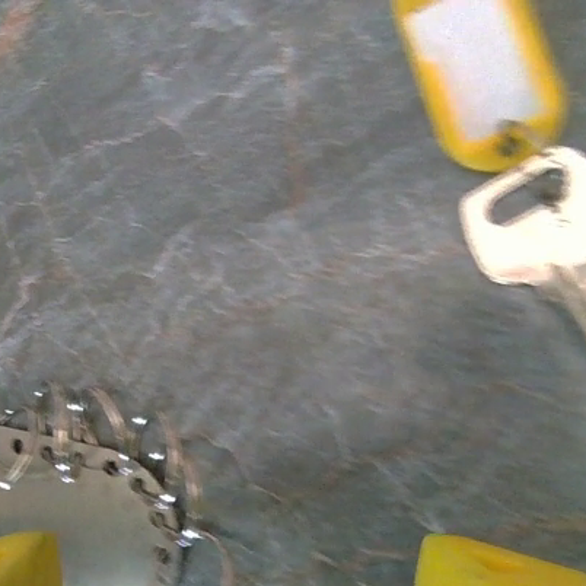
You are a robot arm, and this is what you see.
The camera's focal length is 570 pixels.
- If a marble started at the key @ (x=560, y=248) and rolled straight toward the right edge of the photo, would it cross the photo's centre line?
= no
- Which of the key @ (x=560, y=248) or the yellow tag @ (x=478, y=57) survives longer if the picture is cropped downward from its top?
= the key
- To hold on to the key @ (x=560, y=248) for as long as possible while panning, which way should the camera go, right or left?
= right
